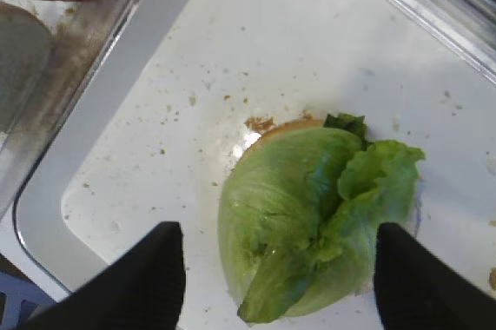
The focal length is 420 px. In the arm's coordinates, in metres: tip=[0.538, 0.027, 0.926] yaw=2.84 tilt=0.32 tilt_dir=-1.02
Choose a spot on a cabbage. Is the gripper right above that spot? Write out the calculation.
Cabbage: at (307, 198)
Where the gripper would land: (311, 198)
Gap right in the picture ~ -0.002 m
Gap up in the picture ~ -0.001 m
Picture right, in the arm's axes = (cos(yaw), sin(yaw)) = (cos(2.84), sin(2.84)) = (-0.955, 0.297)
Picture up, in the arm's axes = (-sin(yaw), cos(yaw)) = (-0.297, -0.955)
Move = gap right * picture right + gap up * picture up = -0.002 * (-0.955, 0.297) + (-0.001) * (-0.297, -0.955) = (0.002, 0.000) m
Goal = tip + move = (0.538, 0.027) + (0.002, 0.000) = (0.540, 0.027) m
Distance to move = sqrt(0.002**2 + 0.000**2) = 0.002 m
Lined up (within 0.02 m)? 0.002 < 0.02, so yes
